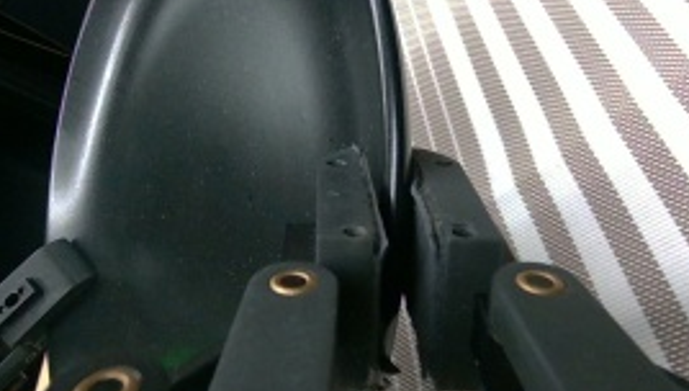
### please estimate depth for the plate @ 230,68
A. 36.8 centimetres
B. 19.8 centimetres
B

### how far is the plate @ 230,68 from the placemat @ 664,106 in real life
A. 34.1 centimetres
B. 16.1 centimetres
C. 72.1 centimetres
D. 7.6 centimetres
B

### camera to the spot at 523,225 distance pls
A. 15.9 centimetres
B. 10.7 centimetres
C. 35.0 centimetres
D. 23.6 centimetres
D

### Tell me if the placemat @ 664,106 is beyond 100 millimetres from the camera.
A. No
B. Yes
B

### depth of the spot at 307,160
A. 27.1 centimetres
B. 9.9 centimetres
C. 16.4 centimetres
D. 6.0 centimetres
C

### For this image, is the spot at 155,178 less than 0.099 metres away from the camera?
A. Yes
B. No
B

